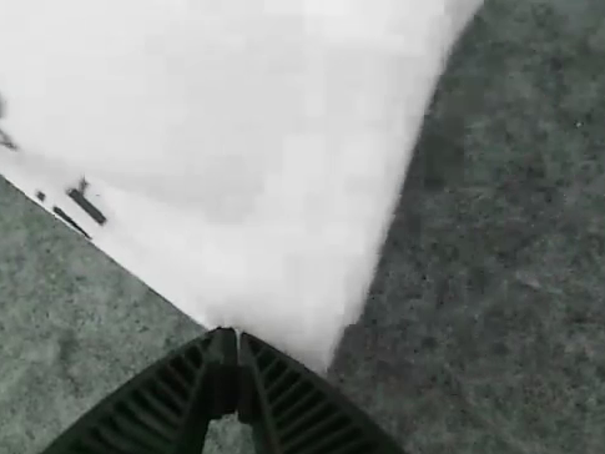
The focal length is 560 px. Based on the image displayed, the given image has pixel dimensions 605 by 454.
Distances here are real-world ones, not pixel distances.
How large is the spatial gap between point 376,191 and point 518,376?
0.183ft

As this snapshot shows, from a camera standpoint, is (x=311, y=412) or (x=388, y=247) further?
(x=388, y=247)

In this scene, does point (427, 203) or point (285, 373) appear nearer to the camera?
point (285, 373)

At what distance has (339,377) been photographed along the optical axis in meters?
0.14

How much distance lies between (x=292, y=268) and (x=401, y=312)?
30mm

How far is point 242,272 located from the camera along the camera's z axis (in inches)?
5.14

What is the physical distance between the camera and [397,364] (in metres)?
0.14

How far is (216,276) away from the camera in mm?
132

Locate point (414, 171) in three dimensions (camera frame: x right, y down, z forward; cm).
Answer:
(2.8, -1.4, 14.3)

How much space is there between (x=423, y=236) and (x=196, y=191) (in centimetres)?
5.7

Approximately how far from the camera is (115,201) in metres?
0.14

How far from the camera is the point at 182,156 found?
0.440 ft

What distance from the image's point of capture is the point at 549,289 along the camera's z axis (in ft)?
0.46

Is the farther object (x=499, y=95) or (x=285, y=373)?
(x=499, y=95)

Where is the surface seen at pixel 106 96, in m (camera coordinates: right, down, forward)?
(-0.047, -0.031, 0.136)

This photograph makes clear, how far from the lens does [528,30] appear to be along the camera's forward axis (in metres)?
0.15

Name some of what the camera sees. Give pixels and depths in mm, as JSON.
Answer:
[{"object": "white shirt", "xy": [191, 119], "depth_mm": 135}]
